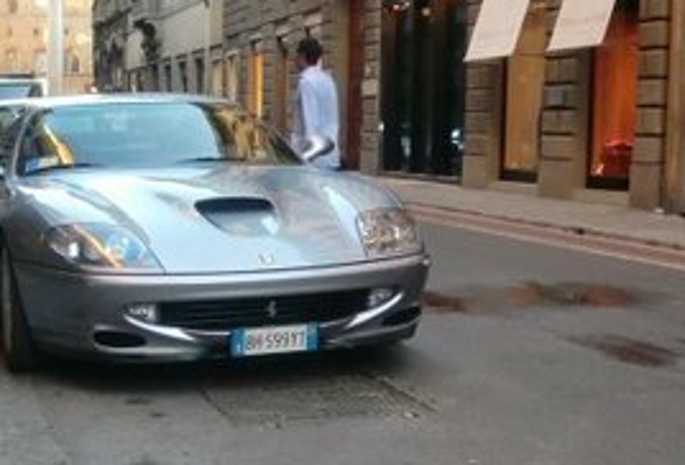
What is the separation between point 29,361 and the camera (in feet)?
21.2

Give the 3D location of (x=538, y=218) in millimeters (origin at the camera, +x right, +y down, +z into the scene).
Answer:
(2507, -176, 17702)

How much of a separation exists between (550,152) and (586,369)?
15.5 m

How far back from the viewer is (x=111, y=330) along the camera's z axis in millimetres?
5972

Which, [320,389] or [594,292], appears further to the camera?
[594,292]

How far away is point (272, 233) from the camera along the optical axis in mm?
6269

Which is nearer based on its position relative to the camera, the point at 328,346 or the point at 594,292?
the point at 328,346

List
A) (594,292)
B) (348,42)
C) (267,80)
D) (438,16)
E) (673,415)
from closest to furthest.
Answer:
(673,415), (594,292), (438,16), (348,42), (267,80)

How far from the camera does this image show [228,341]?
6023 millimetres

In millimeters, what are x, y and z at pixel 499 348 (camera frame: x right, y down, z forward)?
(834, 618, 7288)

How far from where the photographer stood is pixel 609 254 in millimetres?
13183

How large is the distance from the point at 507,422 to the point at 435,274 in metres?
5.14

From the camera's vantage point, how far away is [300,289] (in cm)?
608

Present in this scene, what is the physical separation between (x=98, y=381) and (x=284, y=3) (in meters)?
31.5

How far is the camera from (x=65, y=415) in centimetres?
576

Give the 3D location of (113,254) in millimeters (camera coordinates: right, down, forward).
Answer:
(-1005, 96, 6013)

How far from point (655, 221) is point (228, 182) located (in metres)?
11.4

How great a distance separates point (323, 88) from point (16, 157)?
15.8ft

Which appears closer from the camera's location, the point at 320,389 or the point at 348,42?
the point at 320,389

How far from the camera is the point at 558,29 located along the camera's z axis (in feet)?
69.4

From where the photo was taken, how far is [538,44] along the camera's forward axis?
2298 cm

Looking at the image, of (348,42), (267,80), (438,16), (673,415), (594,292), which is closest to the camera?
(673,415)

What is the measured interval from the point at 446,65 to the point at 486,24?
304cm
